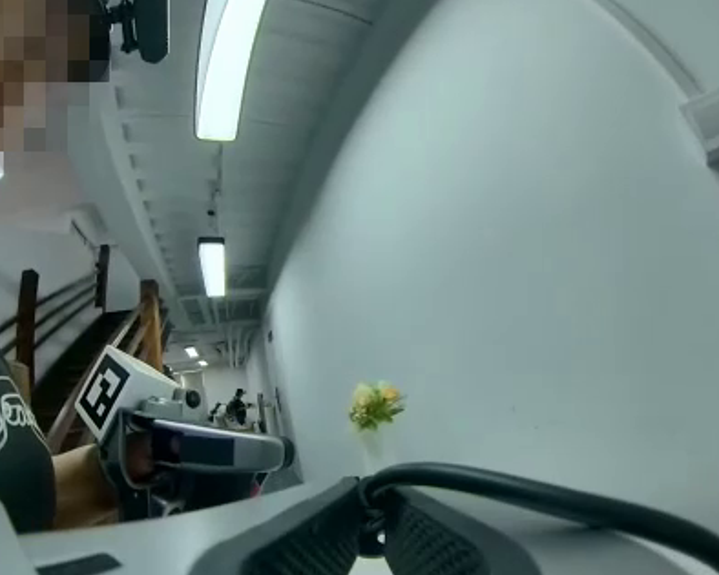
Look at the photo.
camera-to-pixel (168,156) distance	1597 mm
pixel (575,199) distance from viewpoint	431 mm
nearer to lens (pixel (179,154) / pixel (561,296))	Pixel (561,296)
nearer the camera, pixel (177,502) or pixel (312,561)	Pixel (312,561)
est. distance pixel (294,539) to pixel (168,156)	2198 mm
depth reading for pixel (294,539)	56 mm
